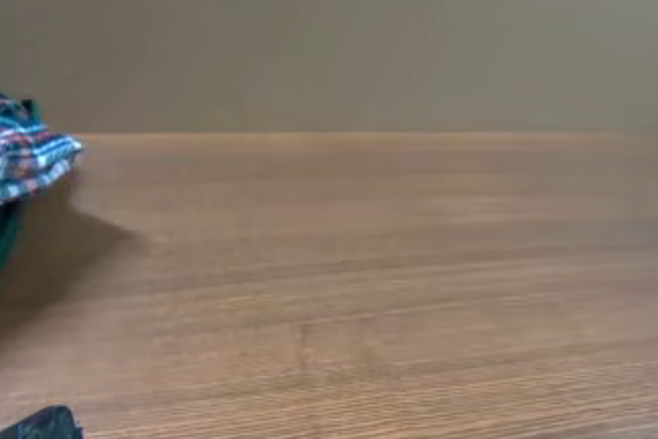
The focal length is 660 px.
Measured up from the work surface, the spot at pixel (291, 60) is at 2.7 inches.
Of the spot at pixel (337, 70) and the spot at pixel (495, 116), the spot at pixel (495, 116) is lower.
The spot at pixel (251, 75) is 2.1 inches above the work surface.
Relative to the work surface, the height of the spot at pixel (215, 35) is 3.5 inches.
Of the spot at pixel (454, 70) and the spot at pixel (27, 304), the spot at pixel (454, 70) is higher.
